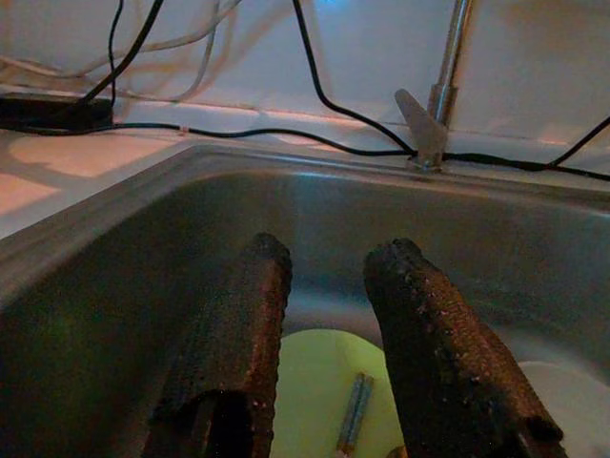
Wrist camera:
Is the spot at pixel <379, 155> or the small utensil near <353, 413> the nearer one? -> The small utensil near <353, 413>.
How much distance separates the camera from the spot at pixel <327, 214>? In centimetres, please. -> 40.3 cm.
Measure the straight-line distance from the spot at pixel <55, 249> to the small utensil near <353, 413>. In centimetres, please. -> 25.0 cm.
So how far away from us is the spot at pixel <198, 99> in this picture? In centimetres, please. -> 48.3 cm.
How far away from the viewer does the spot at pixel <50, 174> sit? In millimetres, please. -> 320 mm.
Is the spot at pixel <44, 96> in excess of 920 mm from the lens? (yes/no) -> No.
